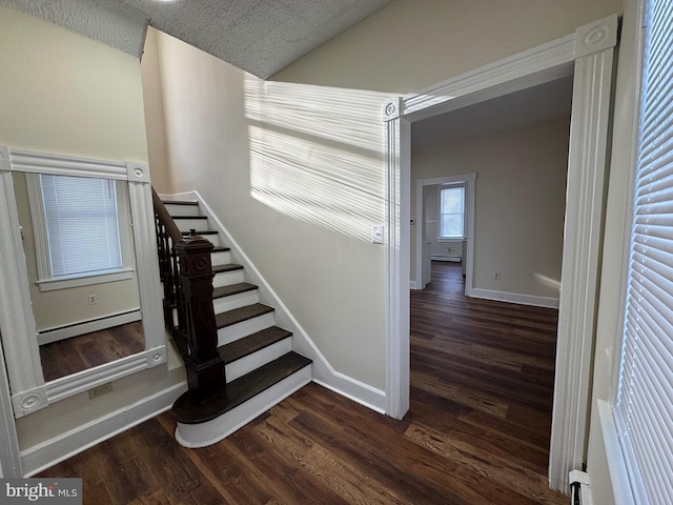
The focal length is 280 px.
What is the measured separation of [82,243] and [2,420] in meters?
0.94

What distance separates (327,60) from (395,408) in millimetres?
2365

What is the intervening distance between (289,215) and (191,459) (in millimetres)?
1683

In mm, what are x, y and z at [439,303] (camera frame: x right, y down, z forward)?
(1578, 785, 4254)

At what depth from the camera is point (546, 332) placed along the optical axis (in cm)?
303

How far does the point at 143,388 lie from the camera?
187cm

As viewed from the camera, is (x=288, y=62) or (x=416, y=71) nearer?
(x=416, y=71)

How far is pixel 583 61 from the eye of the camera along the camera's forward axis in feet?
3.53

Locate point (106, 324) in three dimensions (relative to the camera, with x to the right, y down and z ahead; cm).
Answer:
(-145, 45, 174)

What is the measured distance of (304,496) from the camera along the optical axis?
1.32 meters

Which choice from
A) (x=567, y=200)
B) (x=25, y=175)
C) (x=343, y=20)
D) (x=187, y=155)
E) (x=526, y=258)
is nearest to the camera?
(x=567, y=200)

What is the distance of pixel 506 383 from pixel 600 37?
2.16 m

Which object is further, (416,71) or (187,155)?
(187,155)

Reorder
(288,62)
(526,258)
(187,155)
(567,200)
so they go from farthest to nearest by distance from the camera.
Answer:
(526,258) > (187,155) > (288,62) > (567,200)

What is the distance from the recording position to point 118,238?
1744 millimetres

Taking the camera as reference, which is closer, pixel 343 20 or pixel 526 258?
pixel 343 20

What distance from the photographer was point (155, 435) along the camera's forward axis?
172 cm

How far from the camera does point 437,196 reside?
804cm

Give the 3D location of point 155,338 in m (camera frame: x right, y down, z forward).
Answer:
(-1.24, 0.58, 1.89)

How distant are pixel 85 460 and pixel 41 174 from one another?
1585 mm

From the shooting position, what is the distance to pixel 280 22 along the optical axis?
5.38 feet

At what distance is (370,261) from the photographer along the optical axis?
182 centimetres

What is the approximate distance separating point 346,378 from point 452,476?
33.8 inches
